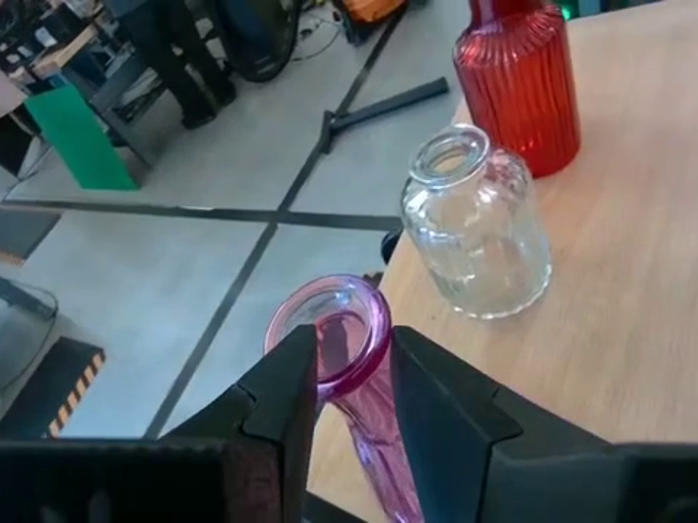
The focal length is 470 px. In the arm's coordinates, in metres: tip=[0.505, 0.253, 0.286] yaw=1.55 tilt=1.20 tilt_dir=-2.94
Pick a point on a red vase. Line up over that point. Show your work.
Red vase: pixel (512, 44)
Going straight down, the gripper lands at: (360, 347)
Error right in the image ≈ 0.078 m
Error up in the image ≈ 0.185 m
Image right, in the arm's axes = (cos(yaw), sin(yaw)) = (cos(1.55), sin(1.55)) = (0.021, 1.000)
Image up, in the arm's axes = (-sin(yaw), cos(yaw)) = (-1.000, 0.021)
Move = error right × image right + error up × image up = 0.078 × (0.021, 1.000) + 0.185 × (-1.000, 0.021) = (-0.183, 0.082) m
Target = tip + move = (0.505, 0.253) + (-0.183, 0.082) = (0.322, 0.335) m
Distance to move = √((-0.183)² + 0.082²) = 0.201 m
Lined up already (within 0.02 m)? 0.201 ≥ 0.02, so no
